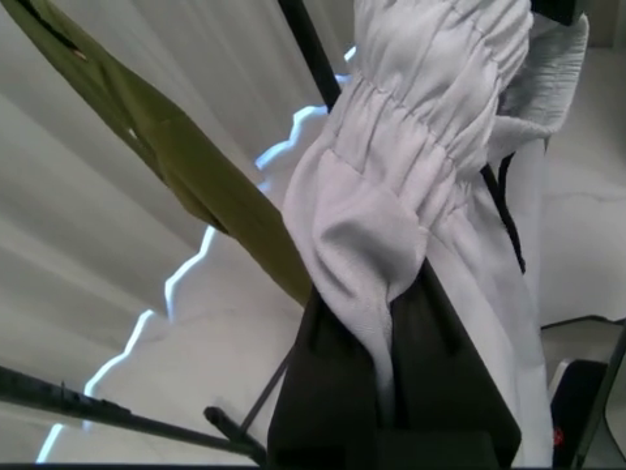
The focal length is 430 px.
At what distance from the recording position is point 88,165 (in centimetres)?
119.6

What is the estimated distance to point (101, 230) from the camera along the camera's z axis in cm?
128.9

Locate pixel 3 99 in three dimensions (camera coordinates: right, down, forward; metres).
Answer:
(-0.725, -0.317, 1.015)

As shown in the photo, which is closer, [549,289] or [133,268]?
[549,289]

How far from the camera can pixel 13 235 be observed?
1.112 m

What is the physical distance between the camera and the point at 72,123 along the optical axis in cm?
113.2

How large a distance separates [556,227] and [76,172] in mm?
1302

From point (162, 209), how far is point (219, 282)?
1.011 ft

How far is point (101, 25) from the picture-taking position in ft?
3.578

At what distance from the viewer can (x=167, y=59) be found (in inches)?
49.17

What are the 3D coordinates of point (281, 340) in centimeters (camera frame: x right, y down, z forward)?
(-9.2, 31.1, 125.9)

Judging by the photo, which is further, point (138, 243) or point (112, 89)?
point (138, 243)

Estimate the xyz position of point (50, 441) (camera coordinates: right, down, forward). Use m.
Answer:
(-0.825, 0.651, 1.351)

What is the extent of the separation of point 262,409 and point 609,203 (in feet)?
3.516

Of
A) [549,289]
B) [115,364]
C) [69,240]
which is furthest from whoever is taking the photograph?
[115,364]

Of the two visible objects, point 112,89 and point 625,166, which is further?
point 625,166

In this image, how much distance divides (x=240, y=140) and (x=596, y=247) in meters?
1.160

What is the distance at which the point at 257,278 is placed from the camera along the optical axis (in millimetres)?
1414

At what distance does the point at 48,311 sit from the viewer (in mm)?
1244

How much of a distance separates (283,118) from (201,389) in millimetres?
1034

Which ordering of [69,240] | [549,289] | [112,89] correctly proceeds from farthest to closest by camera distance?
[69,240] → [549,289] → [112,89]

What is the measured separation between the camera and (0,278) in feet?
3.690

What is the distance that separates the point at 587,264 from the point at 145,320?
1.367 m
